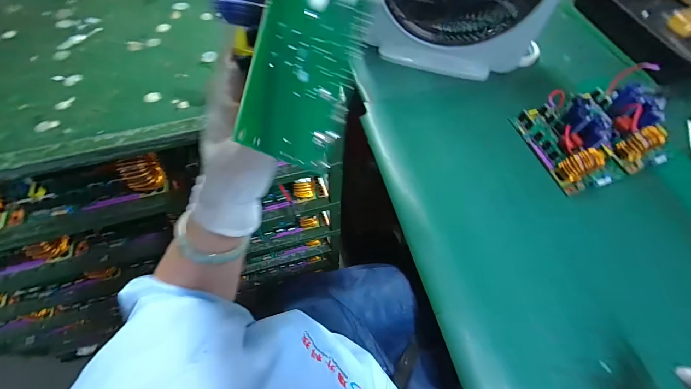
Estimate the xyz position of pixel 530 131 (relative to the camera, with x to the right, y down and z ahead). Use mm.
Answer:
(374, -128, 625)

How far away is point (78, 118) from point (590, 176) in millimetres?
809

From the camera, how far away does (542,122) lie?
624 millimetres

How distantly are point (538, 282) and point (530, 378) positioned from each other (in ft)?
0.55

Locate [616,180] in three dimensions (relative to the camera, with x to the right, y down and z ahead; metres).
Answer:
(0.516, -0.026, 0.587)

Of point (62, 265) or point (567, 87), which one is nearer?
point (62, 265)

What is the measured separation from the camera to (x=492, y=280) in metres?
0.54

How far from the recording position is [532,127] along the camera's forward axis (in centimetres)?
62.4

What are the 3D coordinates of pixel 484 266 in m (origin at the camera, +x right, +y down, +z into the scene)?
(0.248, 0.129, 0.553)

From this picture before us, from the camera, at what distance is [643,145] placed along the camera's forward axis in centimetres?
57.0

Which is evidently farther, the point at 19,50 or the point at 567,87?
the point at 567,87

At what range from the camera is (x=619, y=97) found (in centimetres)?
64.7

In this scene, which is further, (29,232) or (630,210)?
(630,210)

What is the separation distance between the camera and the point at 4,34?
1.322 ft

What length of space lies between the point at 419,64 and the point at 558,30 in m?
0.41

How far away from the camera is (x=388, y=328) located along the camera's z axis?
0.54 m

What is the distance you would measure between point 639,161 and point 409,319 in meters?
0.54

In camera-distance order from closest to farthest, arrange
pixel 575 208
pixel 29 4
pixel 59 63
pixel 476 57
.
pixel 59 63 < pixel 29 4 < pixel 575 208 < pixel 476 57

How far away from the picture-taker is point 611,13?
3.060 ft

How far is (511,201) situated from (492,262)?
0.466 ft

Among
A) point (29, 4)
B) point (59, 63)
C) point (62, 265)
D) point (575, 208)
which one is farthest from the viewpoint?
point (575, 208)

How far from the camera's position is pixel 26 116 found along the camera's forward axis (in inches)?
13.47

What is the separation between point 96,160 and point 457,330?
0.52m
